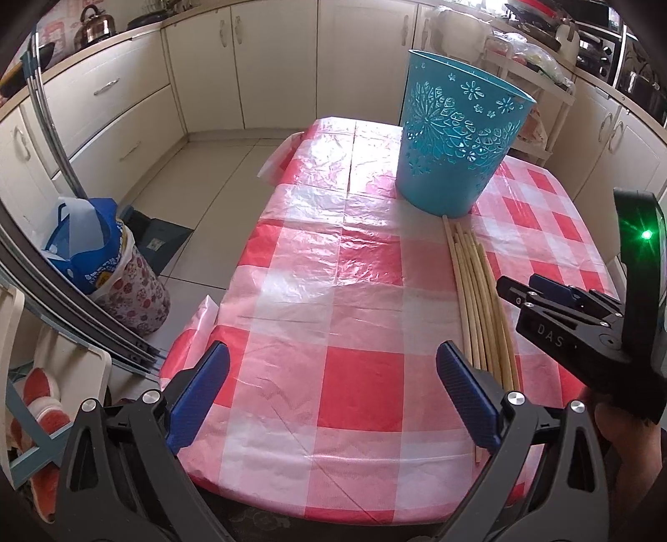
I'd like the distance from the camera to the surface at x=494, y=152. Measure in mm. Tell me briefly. Roughly 184 millimetres.
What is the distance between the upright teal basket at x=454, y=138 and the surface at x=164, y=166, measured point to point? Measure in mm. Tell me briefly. It comes to 1377 millimetres.
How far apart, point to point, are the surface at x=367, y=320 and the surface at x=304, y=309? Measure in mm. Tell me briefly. roughly 49 millimetres
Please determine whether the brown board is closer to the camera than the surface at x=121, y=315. There isn't a brown board in this view.
